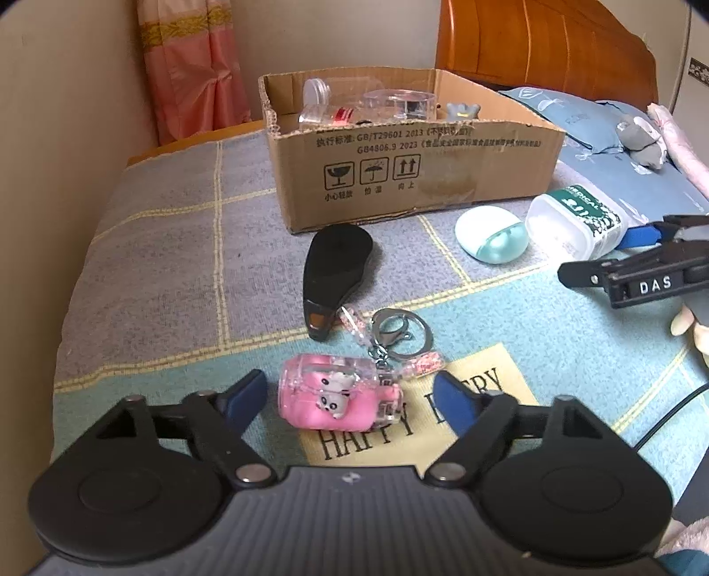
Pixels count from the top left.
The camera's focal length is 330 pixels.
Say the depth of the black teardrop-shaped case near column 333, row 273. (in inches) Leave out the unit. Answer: 7.5
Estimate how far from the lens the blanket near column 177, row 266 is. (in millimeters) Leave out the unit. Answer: 207
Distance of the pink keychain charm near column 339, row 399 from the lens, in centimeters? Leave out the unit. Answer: 13.3
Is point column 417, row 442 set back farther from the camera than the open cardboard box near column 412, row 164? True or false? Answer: False
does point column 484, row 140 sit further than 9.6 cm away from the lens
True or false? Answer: True
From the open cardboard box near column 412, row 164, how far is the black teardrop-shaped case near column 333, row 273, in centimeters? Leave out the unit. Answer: 9.6
